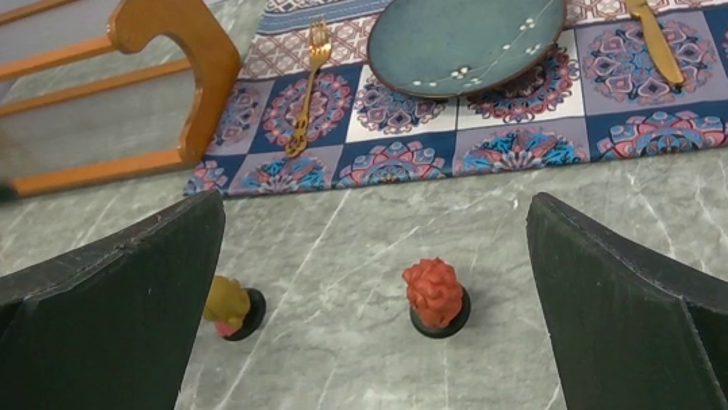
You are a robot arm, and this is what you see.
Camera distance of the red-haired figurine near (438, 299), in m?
About 0.352 meters
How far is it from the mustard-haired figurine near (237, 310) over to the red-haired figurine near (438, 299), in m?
About 0.175 meters
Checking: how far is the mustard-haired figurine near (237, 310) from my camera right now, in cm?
About 42.7 centimeters
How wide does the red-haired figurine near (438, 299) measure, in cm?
About 4.0 centimeters
